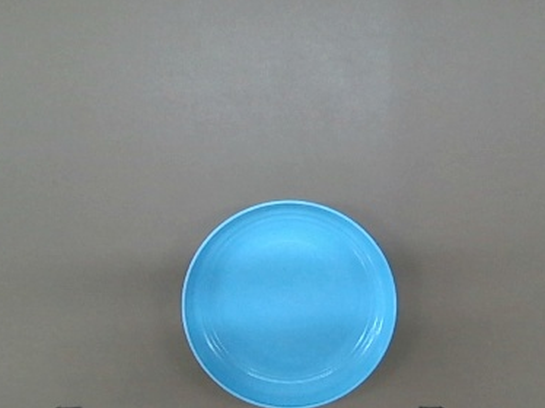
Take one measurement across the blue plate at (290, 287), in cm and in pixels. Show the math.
True size ≈ 19.5 cm
Edge pixels: (182, 305), (395, 305)
Size in the image = 395 - 182 = 213 px
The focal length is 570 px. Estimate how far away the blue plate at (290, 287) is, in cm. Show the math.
Distance from the camera = focal length · true size / size in the image = 570 · 19.5 / 213 = 52.2 cm
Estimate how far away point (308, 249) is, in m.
0.532
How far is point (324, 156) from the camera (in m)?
0.530
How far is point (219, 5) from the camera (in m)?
0.514
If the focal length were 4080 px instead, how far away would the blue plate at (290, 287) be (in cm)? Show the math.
Distance from the camera = focal length · true size / size in the image = 4080 · 19.5 / 213 = 373.5 cm
